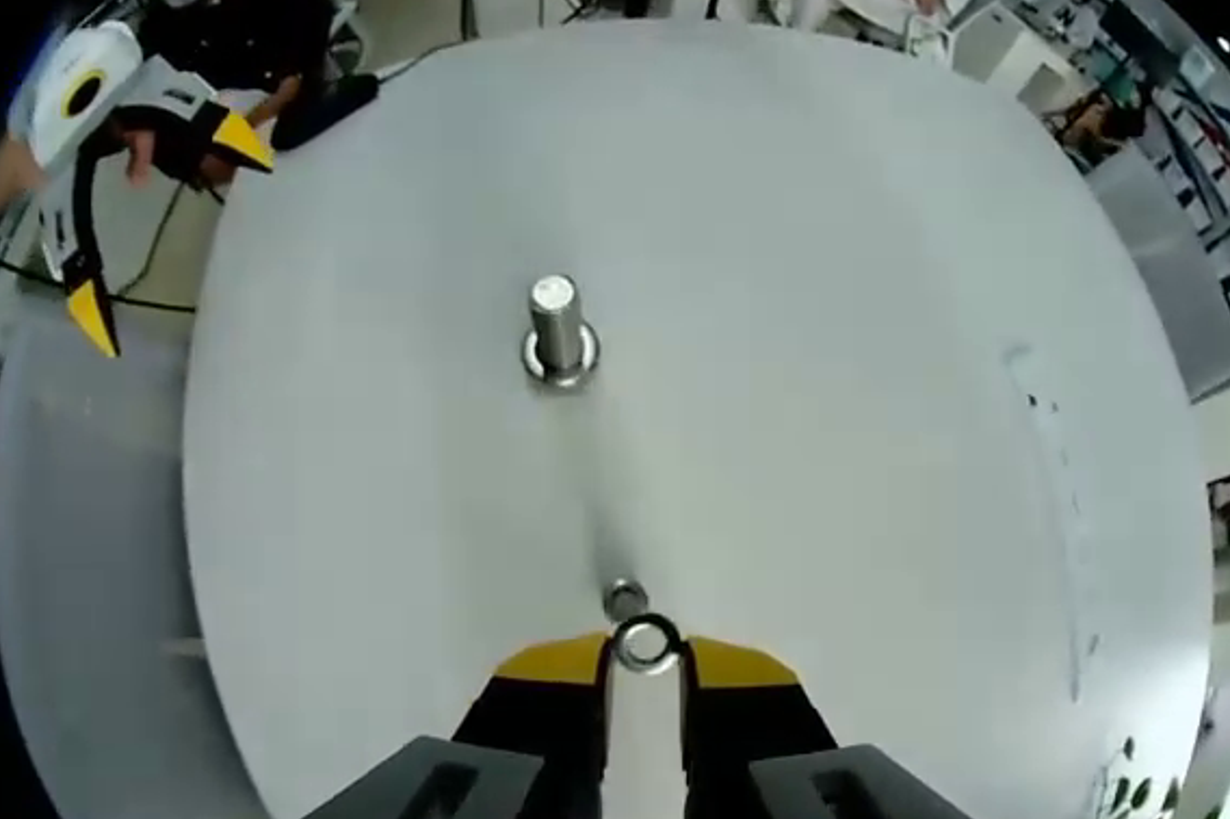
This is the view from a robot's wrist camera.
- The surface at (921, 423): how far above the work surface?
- Its height is 0.0 centimetres.
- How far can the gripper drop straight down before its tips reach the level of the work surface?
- I'd estimate 7.2 centimetres.
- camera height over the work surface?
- The camera is at 20.8 centimetres.
